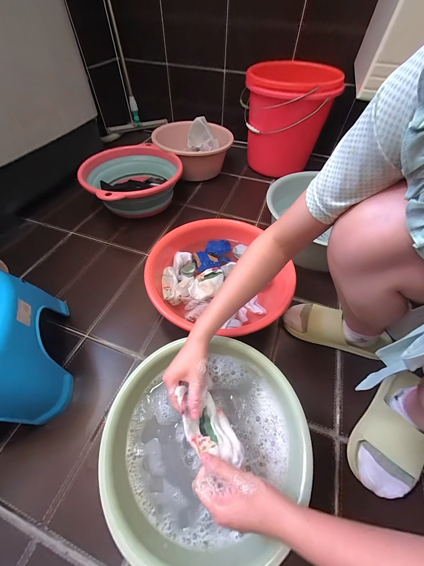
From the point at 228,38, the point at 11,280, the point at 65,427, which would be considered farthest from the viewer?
the point at 228,38

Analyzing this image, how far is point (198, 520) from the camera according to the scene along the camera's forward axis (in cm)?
32.3

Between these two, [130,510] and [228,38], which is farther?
[228,38]

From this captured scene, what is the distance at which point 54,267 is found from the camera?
2.254 feet

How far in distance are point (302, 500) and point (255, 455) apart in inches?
3.41

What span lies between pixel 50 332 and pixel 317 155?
132.2 cm

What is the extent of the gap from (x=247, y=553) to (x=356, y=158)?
0.48 m

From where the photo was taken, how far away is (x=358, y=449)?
41.9cm

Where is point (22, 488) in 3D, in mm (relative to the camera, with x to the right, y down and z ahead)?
(-396, 428, 463)

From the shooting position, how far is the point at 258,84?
2.596 ft

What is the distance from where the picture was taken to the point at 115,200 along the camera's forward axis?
2.349 ft

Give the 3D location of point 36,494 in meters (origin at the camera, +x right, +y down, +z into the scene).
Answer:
(-0.370, 0.445, 0.467)

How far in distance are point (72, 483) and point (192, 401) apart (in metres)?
0.29

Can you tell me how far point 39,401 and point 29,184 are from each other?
0.77m

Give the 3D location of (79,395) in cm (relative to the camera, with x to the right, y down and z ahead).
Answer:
(-36.4, 31.0, 61.1)

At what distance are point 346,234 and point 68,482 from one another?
60.0cm

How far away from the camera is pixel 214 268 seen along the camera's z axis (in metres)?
0.60

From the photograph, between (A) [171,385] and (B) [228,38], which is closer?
(A) [171,385]

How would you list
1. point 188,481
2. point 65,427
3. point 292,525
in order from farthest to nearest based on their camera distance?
point 65,427 > point 188,481 > point 292,525

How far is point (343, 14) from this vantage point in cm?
87.6

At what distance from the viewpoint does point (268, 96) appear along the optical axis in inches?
30.86

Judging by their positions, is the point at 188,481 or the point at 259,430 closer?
the point at 188,481

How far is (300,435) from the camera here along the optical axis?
34.2 cm
